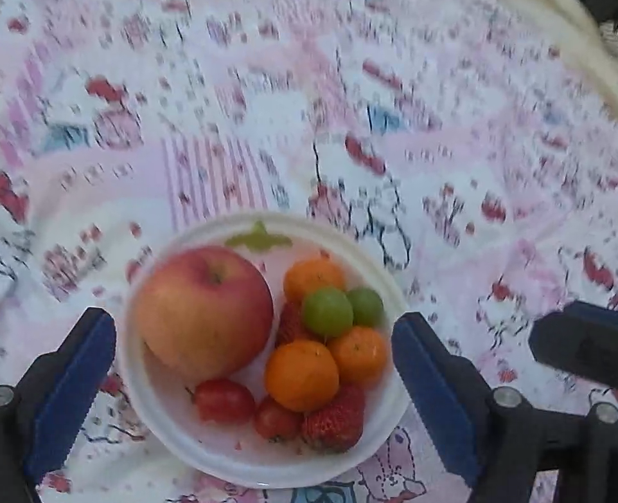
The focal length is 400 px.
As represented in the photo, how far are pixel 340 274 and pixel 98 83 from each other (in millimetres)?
303

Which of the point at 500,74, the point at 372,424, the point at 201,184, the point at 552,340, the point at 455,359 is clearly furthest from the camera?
the point at 500,74

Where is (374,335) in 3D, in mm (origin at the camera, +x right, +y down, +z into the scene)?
(44, 55, 253)

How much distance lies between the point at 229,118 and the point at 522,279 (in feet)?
1.035

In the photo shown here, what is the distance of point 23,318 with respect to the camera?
209 mm

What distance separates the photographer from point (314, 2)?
0.511 m

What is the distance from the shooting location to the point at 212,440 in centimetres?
21.6

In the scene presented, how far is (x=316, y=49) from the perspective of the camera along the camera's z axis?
43.1cm

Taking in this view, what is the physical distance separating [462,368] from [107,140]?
311 mm

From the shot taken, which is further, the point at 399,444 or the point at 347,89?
the point at 347,89

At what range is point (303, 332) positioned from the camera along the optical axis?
9.84 inches

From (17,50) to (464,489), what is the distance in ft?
1.840

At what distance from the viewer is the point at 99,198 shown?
0.858 ft

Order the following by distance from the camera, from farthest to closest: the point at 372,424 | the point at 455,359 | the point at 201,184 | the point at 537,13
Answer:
the point at 537,13, the point at 201,184, the point at 372,424, the point at 455,359

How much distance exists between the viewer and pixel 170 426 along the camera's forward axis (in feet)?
0.672

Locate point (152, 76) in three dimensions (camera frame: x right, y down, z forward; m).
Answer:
(-0.161, -0.181, 0.361)

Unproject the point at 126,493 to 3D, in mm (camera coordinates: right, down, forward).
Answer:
(-101, 149, 187)

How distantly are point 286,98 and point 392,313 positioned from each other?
24.7cm

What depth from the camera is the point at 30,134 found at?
277 mm

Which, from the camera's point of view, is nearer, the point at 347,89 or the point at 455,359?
the point at 455,359

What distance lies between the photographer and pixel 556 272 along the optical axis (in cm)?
34.4

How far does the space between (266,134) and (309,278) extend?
16.2 cm

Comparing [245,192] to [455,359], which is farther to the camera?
[245,192]
